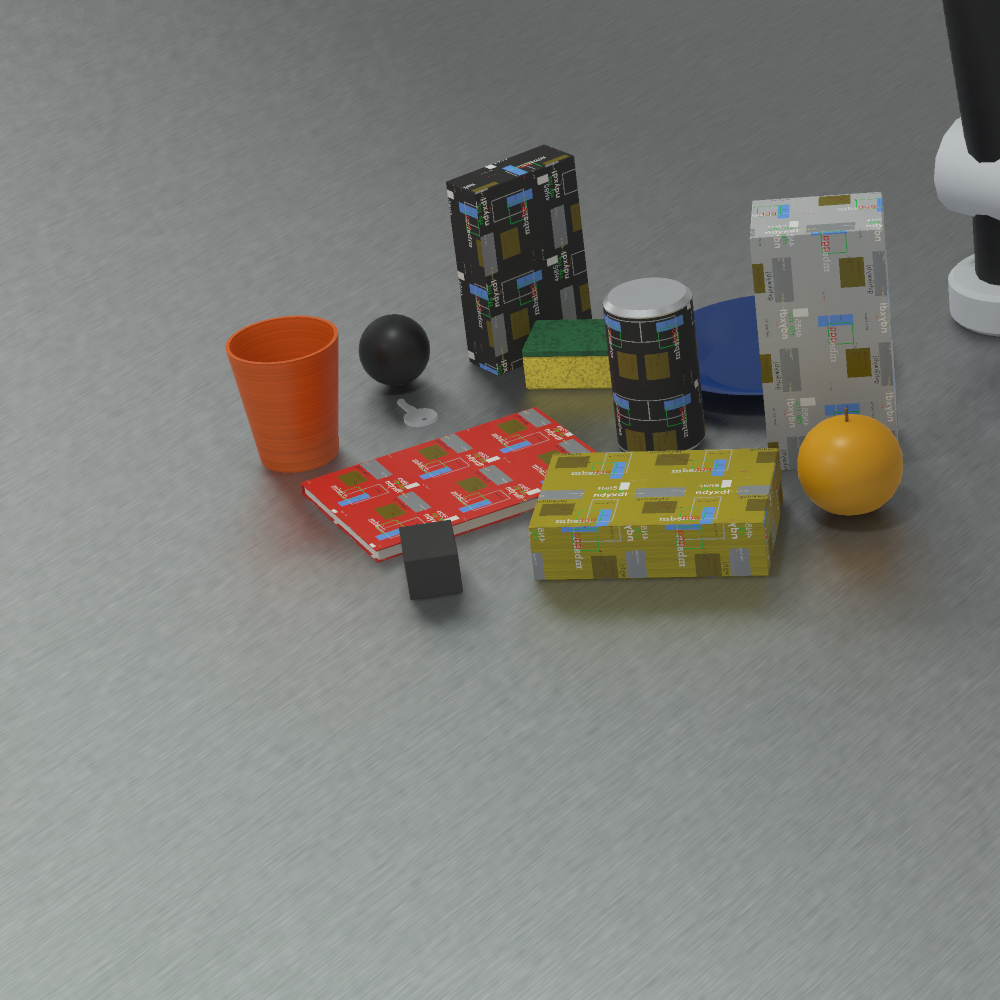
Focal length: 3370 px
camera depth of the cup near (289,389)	251 centimetres.
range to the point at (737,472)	237 centimetres.
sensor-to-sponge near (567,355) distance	261 centimetres.
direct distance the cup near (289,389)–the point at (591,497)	28 centimetres.
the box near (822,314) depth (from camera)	240 centimetres.
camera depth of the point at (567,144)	310 centimetres.
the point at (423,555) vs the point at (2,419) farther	The point at (2,419).
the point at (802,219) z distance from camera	240 centimetres.
